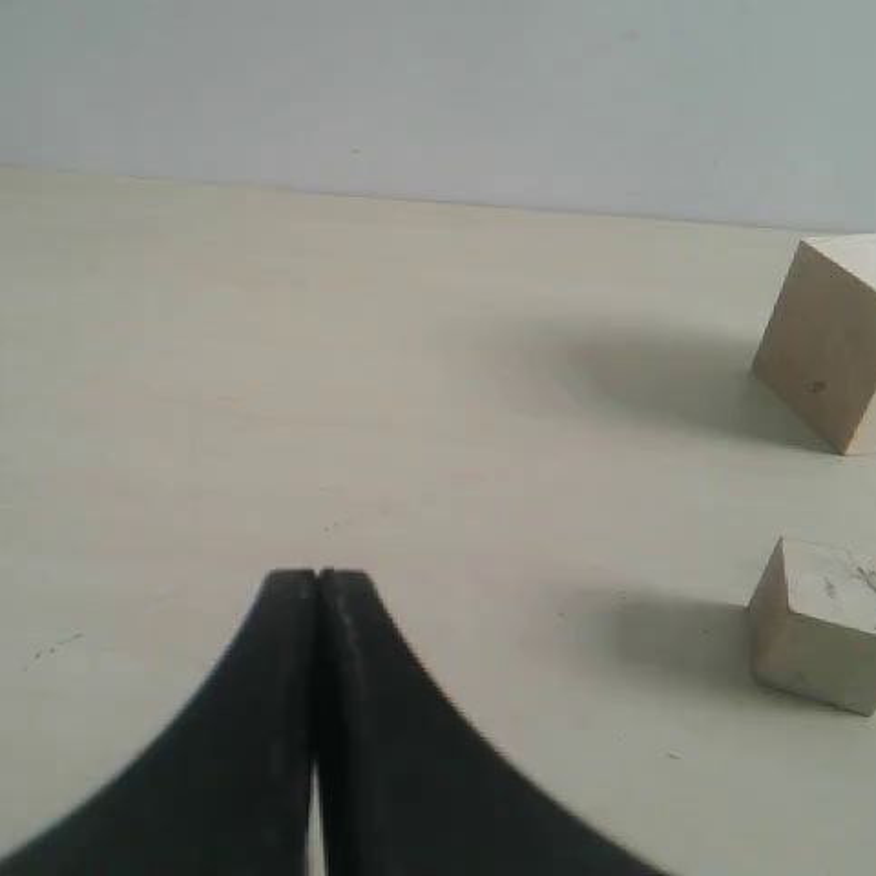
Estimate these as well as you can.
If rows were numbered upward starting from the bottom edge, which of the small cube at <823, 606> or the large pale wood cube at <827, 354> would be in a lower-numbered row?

The small cube.

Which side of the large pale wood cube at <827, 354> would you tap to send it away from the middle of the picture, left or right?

Left.

